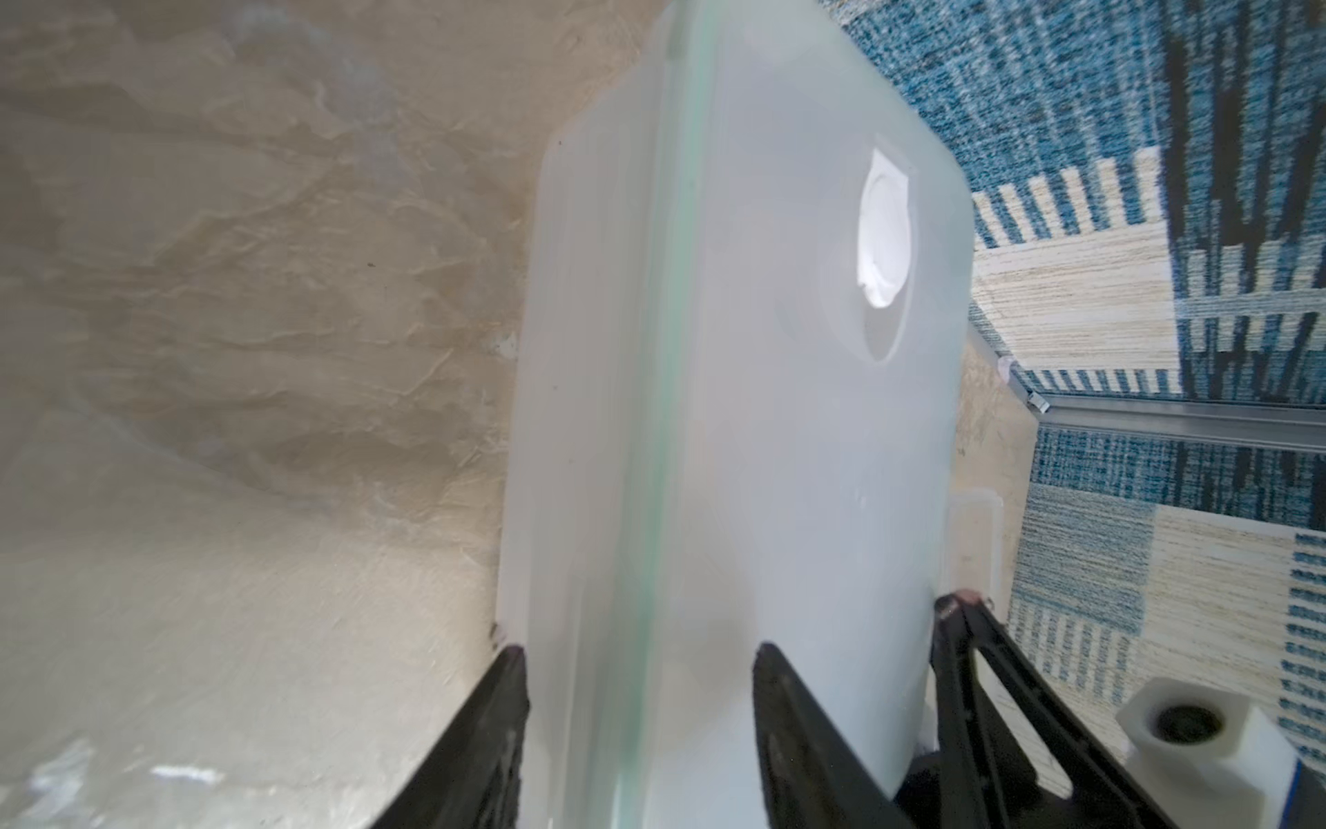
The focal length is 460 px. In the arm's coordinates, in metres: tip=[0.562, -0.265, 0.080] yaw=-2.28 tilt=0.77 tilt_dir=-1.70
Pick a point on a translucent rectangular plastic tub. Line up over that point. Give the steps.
Translucent rectangular plastic tub: pixel (803, 470)
Spot straight below the gripper: (543, 586)
Gap right in the picture ~ 0.049 m
Gap up in the picture ~ 0.032 m
Picture right, in the arm's axes = (cos(yaw), sin(yaw)) = (cos(-2.28), sin(-2.28)) = (-0.651, -0.759)
Picture up, in the arm's axes = (-sin(yaw), cos(yaw)) = (0.759, -0.651)
Move = gap right * picture right + gap up * picture up = 0.049 * (-0.651, -0.759) + 0.032 * (0.759, -0.651) = (-0.008, -0.058) m
Goal = tip + move = (0.562, -0.265) + (-0.008, -0.058) = (0.554, -0.323) m
Length of the move = sqrt((-0.008)**2 + (-0.058)**2) = 0.059 m
Lined up to begin with (within 0.02 m)? 0.059 >= 0.02, so no
